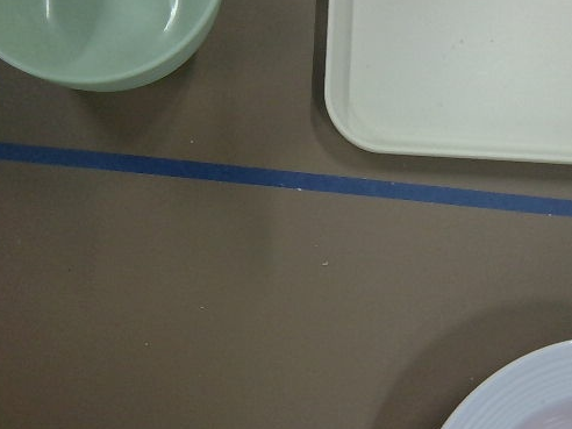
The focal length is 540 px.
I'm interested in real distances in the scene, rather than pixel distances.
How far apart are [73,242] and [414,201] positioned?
0.638 feet

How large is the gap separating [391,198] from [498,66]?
0.338 ft

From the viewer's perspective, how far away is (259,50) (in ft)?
1.059

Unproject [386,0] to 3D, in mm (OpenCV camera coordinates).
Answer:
(60, -128, 324)

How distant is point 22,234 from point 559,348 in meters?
0.294

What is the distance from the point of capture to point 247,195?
1.024 ft

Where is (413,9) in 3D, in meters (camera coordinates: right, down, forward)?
(0.076, -0.123, 0.323)

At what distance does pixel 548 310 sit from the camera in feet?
0.990

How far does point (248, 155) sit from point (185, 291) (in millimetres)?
85

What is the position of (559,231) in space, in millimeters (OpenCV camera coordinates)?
(161, 10, 308)

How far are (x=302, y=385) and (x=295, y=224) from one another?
0.090 meters

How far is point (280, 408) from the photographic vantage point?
0.970ft

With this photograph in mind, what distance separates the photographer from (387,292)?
30.4 centimetres

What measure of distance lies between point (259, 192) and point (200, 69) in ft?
0.264

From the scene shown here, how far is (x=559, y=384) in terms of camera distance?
0.265 meters

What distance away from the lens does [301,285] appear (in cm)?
30.5

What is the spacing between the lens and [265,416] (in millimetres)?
295

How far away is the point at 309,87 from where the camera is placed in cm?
32.0
